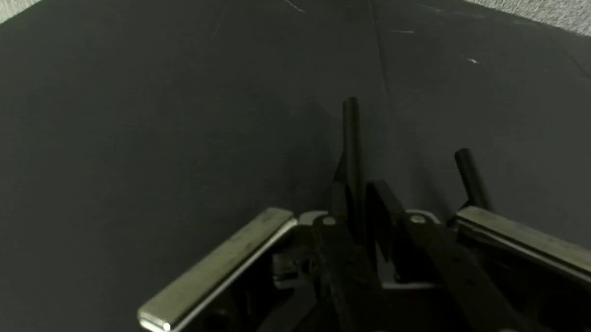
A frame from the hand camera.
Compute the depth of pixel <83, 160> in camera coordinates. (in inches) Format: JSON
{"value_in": 8.4}
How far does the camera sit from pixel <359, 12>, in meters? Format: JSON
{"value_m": 0.472}
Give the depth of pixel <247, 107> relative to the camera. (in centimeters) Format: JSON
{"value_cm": 27.8}
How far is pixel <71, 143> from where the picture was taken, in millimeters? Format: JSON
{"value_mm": 221}
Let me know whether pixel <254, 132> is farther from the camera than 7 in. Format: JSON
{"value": true}
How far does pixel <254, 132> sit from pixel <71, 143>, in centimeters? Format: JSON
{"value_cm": 11.4}
